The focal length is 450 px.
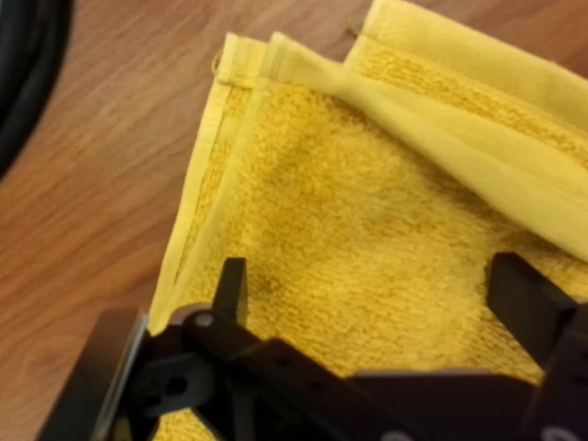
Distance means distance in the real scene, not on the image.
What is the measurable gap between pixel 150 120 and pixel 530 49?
0.143 metres

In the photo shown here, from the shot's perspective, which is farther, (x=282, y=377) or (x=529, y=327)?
(x=529, y=327)

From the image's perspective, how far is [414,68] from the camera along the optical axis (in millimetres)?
163

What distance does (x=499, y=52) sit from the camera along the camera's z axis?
0.515 feet

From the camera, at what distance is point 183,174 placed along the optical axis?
17.8cm

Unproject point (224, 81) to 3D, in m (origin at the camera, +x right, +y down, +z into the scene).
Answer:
(-0.026, -0.052, 0.167)

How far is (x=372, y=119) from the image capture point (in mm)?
163

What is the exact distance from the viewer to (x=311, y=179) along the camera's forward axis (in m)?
0.168

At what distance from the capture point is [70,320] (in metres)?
0.189

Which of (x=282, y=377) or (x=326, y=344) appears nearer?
(x=282, y=377)

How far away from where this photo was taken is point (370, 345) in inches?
6.73

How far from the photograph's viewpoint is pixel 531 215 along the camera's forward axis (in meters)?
0.157

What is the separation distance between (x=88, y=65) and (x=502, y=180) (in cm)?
16.0

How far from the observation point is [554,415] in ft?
0.245

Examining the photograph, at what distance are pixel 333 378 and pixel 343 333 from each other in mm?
86

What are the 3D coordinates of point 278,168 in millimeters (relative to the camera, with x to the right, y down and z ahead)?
(-6, -20, 168)

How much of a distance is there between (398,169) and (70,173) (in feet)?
0.423

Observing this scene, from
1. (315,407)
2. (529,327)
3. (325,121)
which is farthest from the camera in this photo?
(325,121)

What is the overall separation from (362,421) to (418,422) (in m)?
0.016

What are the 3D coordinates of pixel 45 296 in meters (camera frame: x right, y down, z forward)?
(-0.104, 0.032, 0.188)

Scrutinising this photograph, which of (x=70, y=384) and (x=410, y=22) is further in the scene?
(x=410, y=22)

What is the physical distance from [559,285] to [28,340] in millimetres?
216

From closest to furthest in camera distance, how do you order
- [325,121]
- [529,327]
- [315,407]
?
[315,407] → [529,327] → [325,121]
